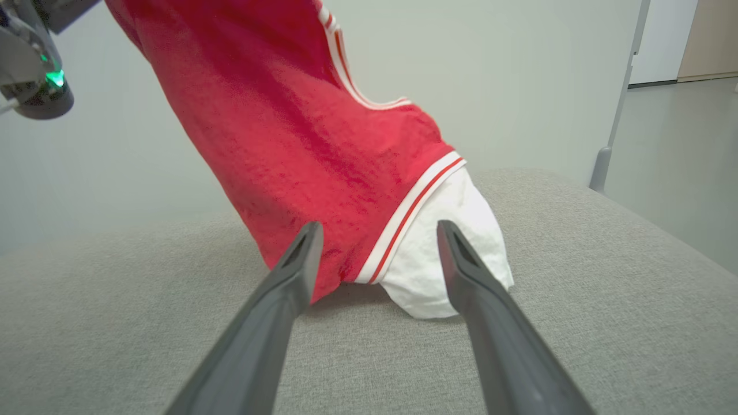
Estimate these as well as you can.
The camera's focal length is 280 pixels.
Estimate the distance between the camera and point column 164, row 283. -> 0.320 metres.
Between point column 273, row 186 and point column 106, row 67, what's the distance? -> 0.749 metres.
Work out whether point column 171, row 371 or point column 106, row 67 is the more distant one. -> Point column 106, row 67.
If I'm looking through this camera, how far away is point column 196, row 31? -> 0.175 metres.
camera to point column 281, row 191 distance pls -> 0.214 metres.
Depth estimate for point column 273, row 186, please. -> 0.212 metres.
